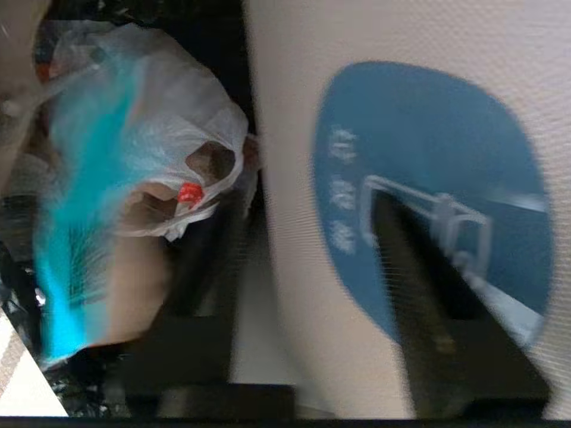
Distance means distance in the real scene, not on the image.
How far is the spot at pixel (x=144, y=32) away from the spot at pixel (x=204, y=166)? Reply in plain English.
About 138 millimetres, straight-line.
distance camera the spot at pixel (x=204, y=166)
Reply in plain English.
I'd say 342 millimetres.
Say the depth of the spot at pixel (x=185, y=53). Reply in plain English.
Around 350 millimetres.
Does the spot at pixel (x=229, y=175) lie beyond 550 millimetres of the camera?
No
